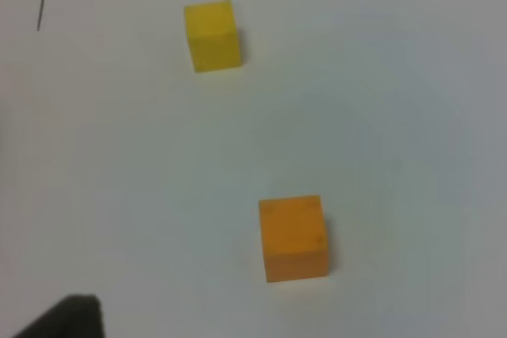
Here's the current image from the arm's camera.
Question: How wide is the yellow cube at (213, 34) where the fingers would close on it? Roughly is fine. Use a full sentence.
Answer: A grasp on the yellow cube at (213, 34) requires a jaw opening of about 0.04 meters.

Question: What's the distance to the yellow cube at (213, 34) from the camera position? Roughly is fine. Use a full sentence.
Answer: From the viewpoint of this photo, the yellow cube at (213, 34) is 0.47 meters away.

